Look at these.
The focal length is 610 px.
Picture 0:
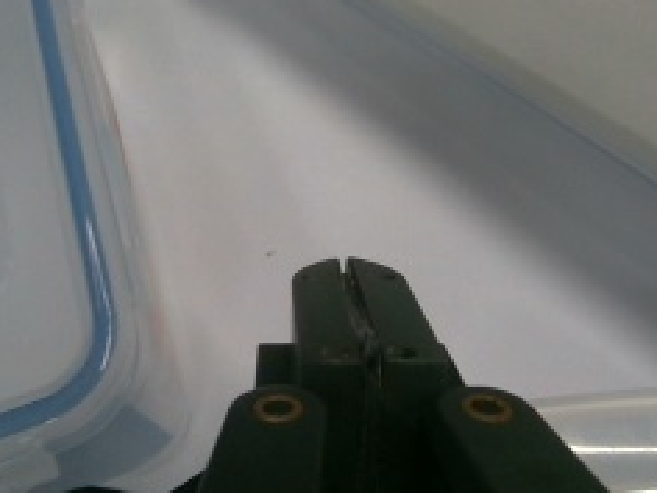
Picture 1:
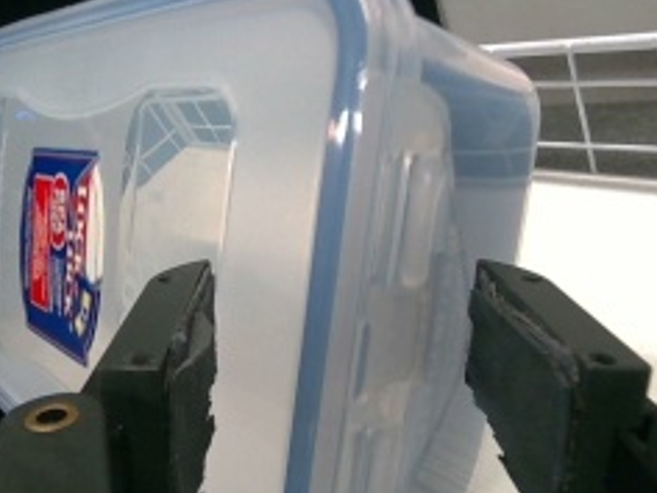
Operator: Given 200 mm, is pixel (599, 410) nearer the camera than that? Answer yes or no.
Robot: Yes
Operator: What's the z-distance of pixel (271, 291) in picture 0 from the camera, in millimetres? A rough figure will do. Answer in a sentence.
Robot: The camera sees pixel (271, 291) in picture 0 at a depth of 188 mm.
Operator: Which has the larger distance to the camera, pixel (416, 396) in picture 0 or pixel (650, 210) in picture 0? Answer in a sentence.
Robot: Comparing pixel (416, 396) in picture 0 with pixel (650, 210) in picture 0, the object at greater depth is pixel (650, 210) in picture 0.
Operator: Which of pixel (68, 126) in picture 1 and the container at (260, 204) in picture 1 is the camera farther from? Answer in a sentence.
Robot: Of pixel (68, 126) in picture 1 and the container at (260, 204) in picture 1, the one sitting further away is pixel (68, 126) in picture 1.
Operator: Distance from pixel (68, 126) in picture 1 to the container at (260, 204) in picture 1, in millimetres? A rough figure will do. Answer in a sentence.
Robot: A string stretched from the container at (260, 204) in picture 1 to pixel (68, 126) in picture 1 would measure 116 mm.
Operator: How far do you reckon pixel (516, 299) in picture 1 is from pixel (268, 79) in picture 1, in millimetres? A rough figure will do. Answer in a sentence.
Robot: Measured in 3D, the distance from pixel (516, 299) in picture 1 to pixel (268, 79) in picture 1 is 51 mm.
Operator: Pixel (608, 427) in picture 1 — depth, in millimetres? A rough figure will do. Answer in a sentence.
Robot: Pixel (608, 427) in picture 1 is at a depth of 74 mm.
